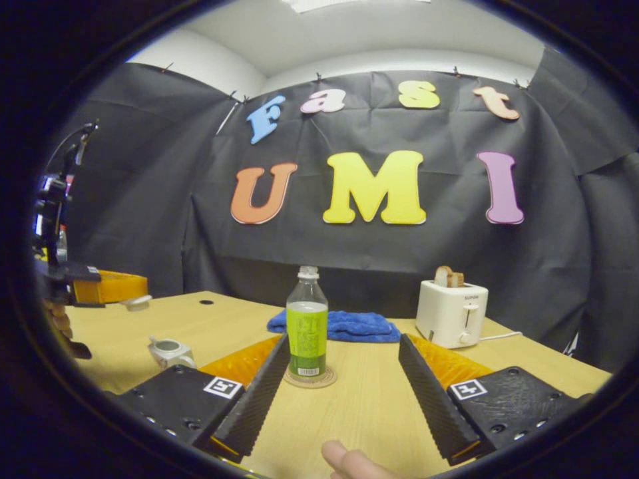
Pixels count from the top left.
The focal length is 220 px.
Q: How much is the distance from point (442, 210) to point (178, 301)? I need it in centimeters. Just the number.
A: 108.6
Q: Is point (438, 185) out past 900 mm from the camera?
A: no
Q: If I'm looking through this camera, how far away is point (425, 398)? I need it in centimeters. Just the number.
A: 6.8
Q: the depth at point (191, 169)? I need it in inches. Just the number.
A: 44.5
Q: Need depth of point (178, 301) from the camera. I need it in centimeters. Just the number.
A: 71.4
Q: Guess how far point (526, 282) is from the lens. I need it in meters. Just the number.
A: 0.446
